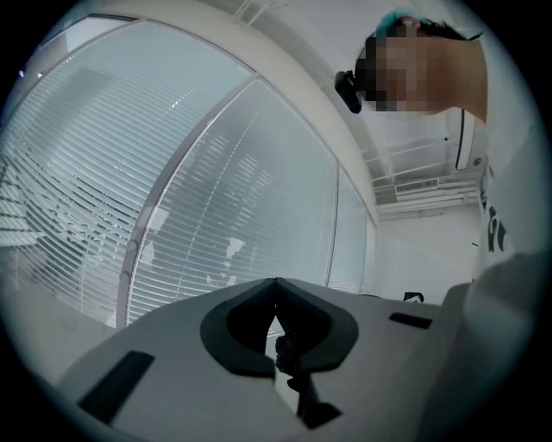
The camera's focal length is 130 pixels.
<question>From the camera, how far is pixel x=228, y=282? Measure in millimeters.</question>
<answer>464 millimeters</answer>
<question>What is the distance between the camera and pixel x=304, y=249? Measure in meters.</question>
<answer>0.77 meters</answer>
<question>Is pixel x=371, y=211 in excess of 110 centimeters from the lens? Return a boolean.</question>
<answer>true</answer>
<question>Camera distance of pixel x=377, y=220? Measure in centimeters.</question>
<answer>269 centimeters</answer>
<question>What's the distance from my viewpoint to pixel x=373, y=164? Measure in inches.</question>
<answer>92 inches</answer>
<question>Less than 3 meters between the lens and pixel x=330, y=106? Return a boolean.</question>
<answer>true</answer>
